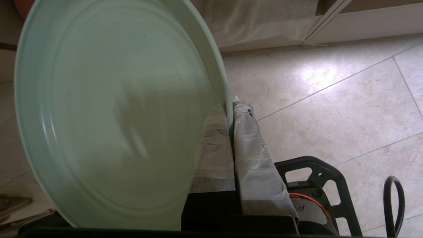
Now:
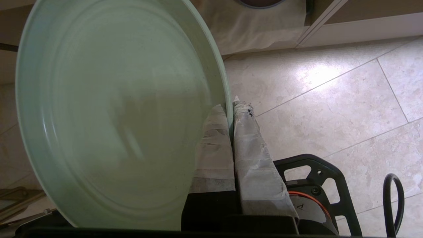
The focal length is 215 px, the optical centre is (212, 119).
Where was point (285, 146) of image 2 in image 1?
[289, 154]
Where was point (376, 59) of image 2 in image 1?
[392, 57]
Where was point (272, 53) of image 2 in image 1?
[275, 50]
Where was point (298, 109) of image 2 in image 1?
[303, 113]
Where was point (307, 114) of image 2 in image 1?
[314, 119]
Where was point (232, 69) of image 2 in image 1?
[231, 69]
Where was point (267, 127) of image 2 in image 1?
[269, 132]
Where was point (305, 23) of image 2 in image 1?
[317, 12]
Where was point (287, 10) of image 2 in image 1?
out of view
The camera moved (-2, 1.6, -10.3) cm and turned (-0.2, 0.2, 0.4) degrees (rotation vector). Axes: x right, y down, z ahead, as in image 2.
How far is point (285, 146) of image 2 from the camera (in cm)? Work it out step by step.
Match in image 1: (289, 154)
Lens distortion: small
With the camera's turn undone = (289, 154) rotated by (0.2, -0.2, -0.4) degrees = (288, 153)
Parallax in y = 153 - 146 = 7 px, too small to triangulate
Depth by eye ≈ 107.9 cm
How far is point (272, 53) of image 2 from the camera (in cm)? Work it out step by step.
Match in image 1: (275, 50)
Lens distortion: small
With the camera's turn undone = (275, 50) rotated by (0.2, -0.2, -0.4) degrees = (274, 49)
Parallax in y = 49 - 53 = -4 px, too small to triangulate
Depth by eye ≈ 102.8 cm
